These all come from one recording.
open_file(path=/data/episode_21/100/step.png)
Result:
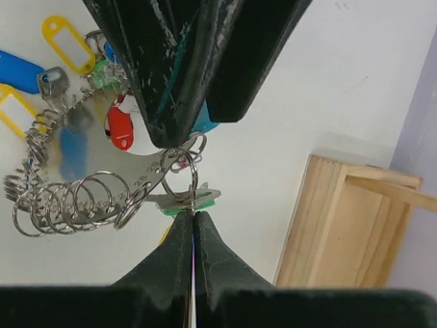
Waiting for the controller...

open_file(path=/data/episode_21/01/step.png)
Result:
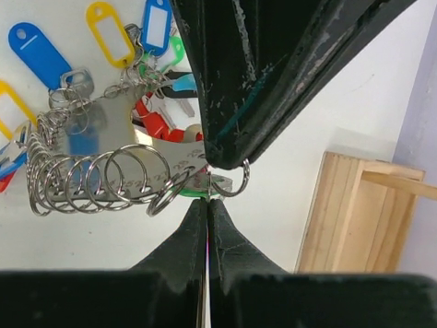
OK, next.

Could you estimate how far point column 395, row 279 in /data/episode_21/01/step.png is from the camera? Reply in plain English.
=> The camera sees point column 395, row 279 in /data/episode_21/01/step.png at a depth of 34 millimeters.
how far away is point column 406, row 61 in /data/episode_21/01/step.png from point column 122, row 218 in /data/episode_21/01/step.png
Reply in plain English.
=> In the real scene, point column 122, row 218 in /data/episode_21/01/step.png and point column 406, row 61 in /data/episode_21/01/step.png are separated by 516 millimeters, point to point.
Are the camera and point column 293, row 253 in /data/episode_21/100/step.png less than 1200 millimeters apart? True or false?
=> true
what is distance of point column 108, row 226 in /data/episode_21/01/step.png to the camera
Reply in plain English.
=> The distance from the camera to point column 108, row 226 in /data/episode_21/01/step.png is 295 millimeters.
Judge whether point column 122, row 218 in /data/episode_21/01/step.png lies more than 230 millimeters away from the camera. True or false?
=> true
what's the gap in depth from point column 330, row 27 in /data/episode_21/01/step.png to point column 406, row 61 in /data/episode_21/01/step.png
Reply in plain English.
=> The depth offset of point column 406, row 61 in /data/episode_21/01/step.png relative to point column 330, row 27 in /data/episode_21/01/step.png is 499 millimeters.
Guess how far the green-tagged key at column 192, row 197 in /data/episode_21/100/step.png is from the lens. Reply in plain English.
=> The depth at the green-tagged key at column 192, row 197 in /data/episode_21/100/step.png is 147 millimeters.
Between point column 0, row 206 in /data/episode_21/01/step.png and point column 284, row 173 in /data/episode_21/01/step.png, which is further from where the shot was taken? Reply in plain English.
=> Depth comparison of point column 284, row 173 in /data/episode_21/01/step.png and point column 0, row 206 in /data/episode_21/01/step.png: the farther is point column 284, row 173 in /data/episode_21/01/step.png.
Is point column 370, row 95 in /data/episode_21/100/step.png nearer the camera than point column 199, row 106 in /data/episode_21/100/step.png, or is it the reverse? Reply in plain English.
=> Depth-wise, of point column 370, row 95 in /data/episode_21/100/step.png and point column 199, row 106 in /data/episode_21/100/step.png, the nearer is point column 199, row 106 in /data/episode_21/100/step.png.
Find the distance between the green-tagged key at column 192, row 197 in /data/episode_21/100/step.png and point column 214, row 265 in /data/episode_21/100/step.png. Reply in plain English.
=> The distance from the green-tagged key at column 192, row 197 in /data/episode_21/100/step.png to point column 214, row 265 in /data/episode_21/100/step.png is 59 millimeters.
